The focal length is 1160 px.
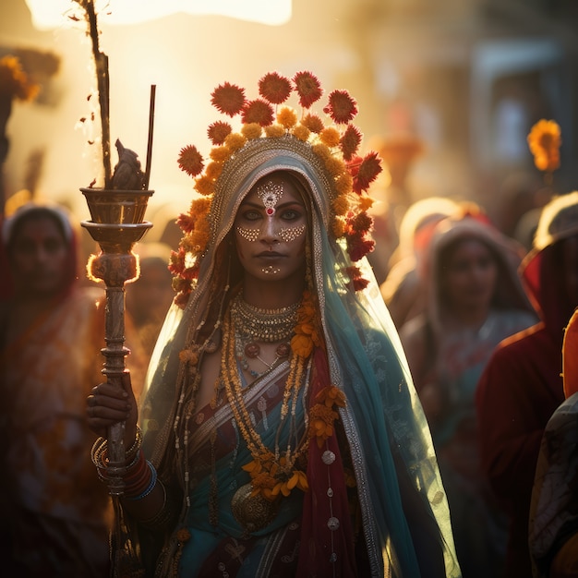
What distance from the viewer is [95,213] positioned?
12.4 ft

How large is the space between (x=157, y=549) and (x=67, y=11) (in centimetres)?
196

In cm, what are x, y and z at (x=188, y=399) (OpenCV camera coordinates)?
(-37, 41, 429)

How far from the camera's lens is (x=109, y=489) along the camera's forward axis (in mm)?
3893

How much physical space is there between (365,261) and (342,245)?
160 mm

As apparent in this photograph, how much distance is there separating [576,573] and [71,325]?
3862mm

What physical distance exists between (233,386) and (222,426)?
0.49 feet

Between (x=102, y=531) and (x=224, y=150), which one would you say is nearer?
(x=224, y=150)

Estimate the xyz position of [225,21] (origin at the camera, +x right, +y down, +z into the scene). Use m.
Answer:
(-0.64, -2.70, 11.72)

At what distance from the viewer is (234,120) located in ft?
20.3

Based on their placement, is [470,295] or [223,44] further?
[223,44]

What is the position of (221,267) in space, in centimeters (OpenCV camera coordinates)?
(-26, -8, 441)

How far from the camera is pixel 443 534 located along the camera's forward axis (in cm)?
423

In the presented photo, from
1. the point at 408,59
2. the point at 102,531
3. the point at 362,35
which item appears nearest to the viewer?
the point at 102,531

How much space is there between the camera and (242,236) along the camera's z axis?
13.9 ft

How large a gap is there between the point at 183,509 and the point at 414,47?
3286 cm

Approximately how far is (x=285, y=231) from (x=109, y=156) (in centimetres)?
74

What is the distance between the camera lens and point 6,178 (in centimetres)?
852

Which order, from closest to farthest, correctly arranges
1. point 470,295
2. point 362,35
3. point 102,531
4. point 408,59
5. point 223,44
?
point 102,531
point 470,295
point 223,44
point 362,35
point 408,59

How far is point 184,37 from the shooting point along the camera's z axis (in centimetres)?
1010

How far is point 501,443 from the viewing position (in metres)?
5.27

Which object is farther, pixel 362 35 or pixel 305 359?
pixel 362 35

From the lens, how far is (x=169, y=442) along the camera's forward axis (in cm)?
429
